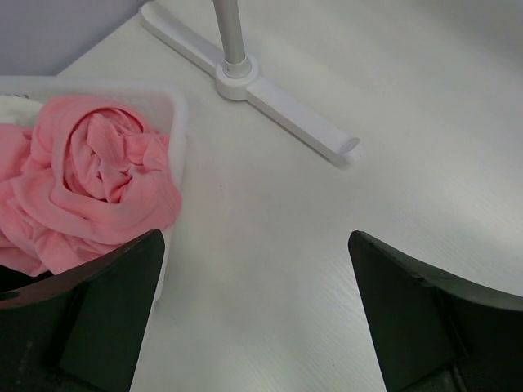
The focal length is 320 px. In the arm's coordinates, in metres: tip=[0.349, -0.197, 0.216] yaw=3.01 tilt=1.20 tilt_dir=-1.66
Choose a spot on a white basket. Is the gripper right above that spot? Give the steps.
White basket: at (160, 102)
Going straight down, the gripper lands at: (282, 278)
Gap right in the picture ≈ -0.112 m
Gap up in the picture ≈ 0.162 m
Picture right, in the arm's axes = (cos(yaw), sin(yaw)) = (cos(3.01), sin(3.01)) = (-0.991, 0.131)
Picture up, in the arm's axes = (-sin(yaw), cos(yaw)) = (-0.131, -0.991)
Move = gap right × picture right + gap up × picture up = -0.112 × (-0.991, 0.131) + 0.162 × (-0.131, -0.991) = (0.090, -0.175) m
Goal = tip + move = (0.349, -0.197) + (0.090, -0.175) = (0.439, -0.372) m
Length of the move = √(0.090² + (-0.175)²) = 0.197 m
Lined up (within 0.02 m)? 0.197 ≥ 0.02, so no
